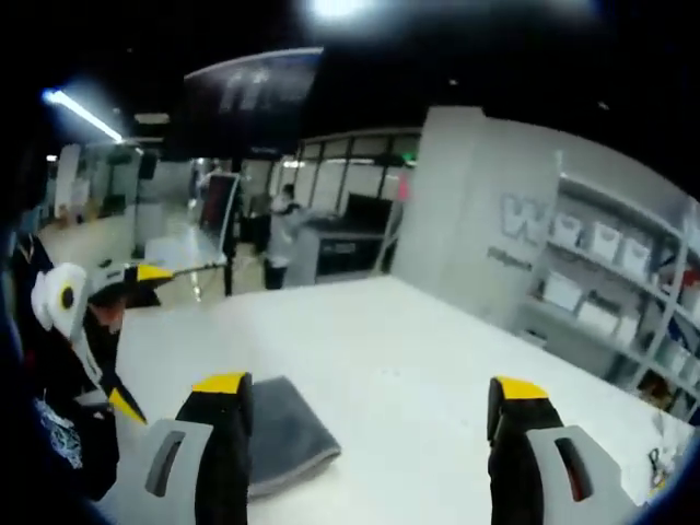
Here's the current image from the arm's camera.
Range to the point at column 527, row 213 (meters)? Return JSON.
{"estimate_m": 2.0}
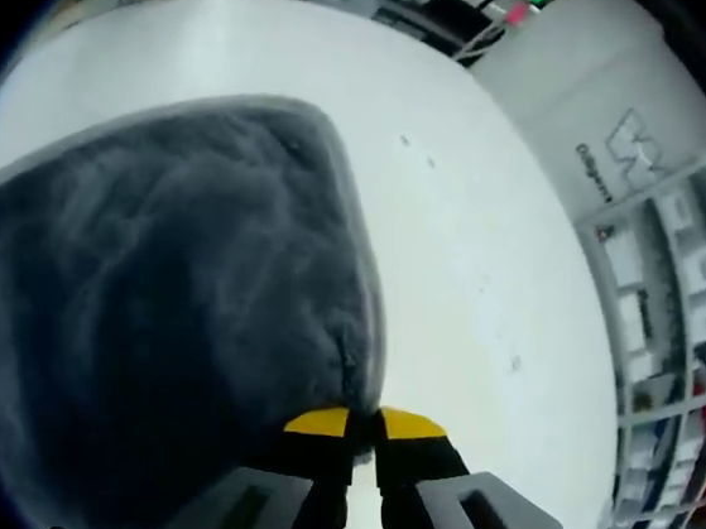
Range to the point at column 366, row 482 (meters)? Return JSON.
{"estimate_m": 0.1}
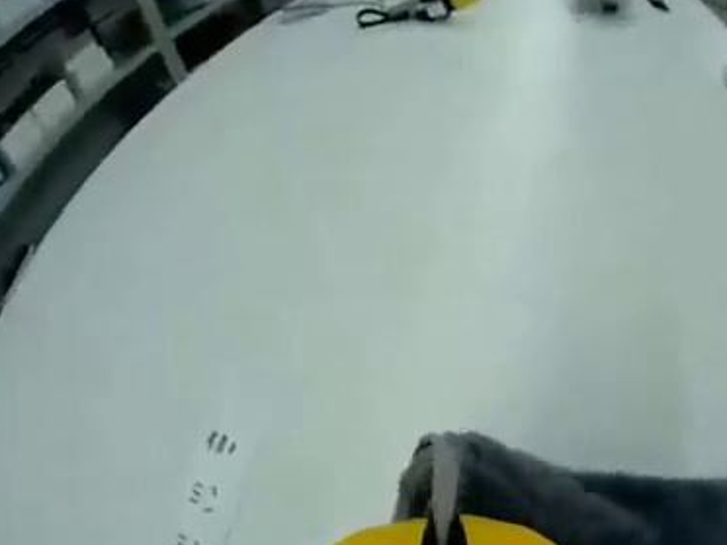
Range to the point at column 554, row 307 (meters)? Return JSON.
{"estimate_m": 0.3}
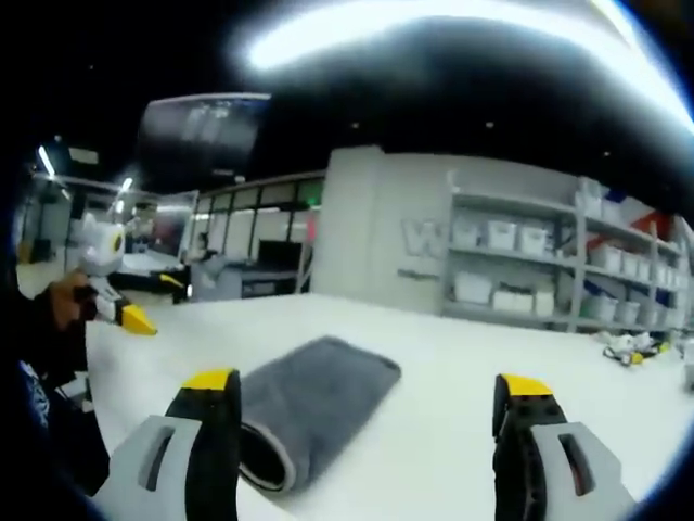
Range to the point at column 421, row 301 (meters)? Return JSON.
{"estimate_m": 2.8}
